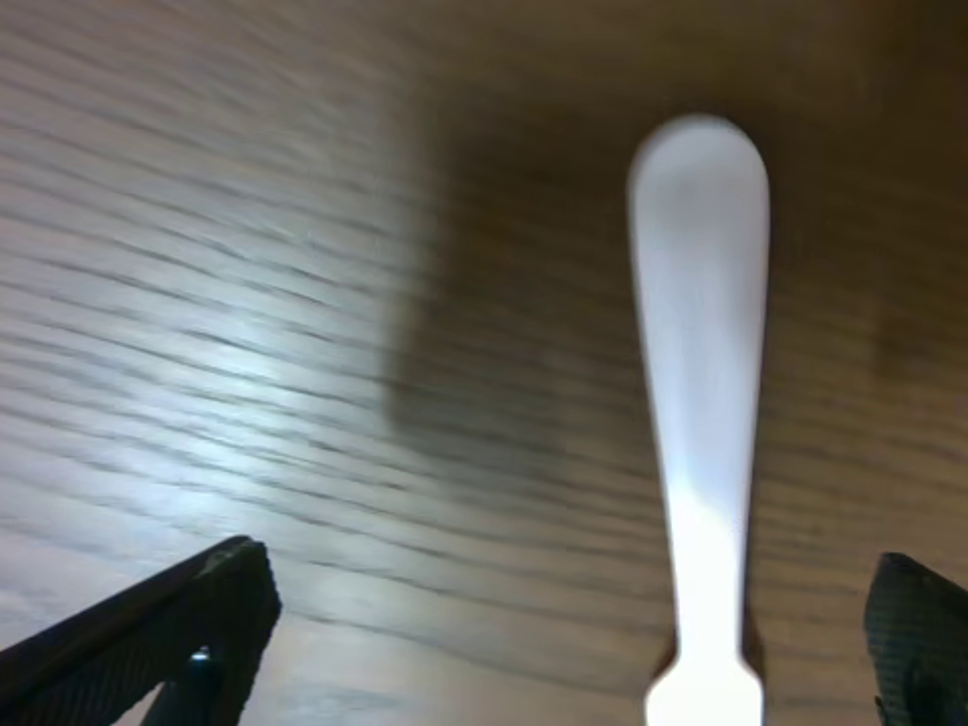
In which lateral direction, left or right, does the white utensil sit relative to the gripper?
Right
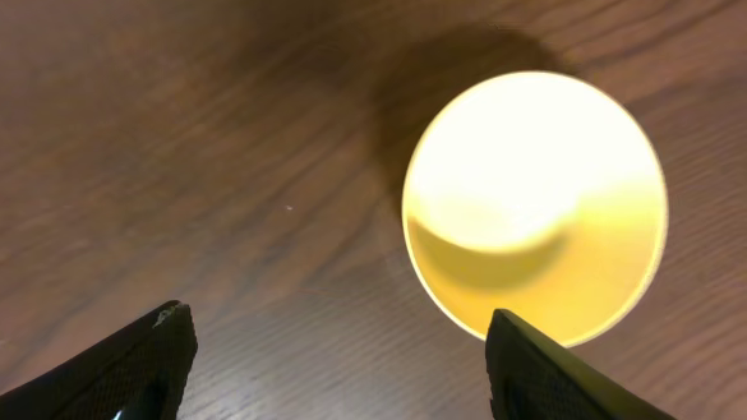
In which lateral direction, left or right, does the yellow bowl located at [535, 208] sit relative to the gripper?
Right
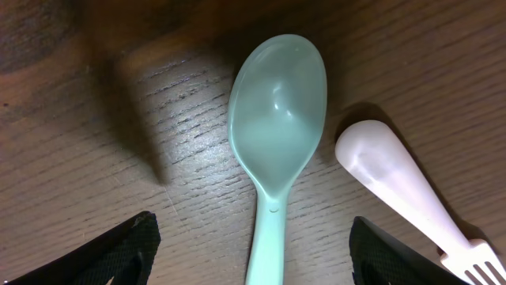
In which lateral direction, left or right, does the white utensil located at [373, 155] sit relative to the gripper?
Right
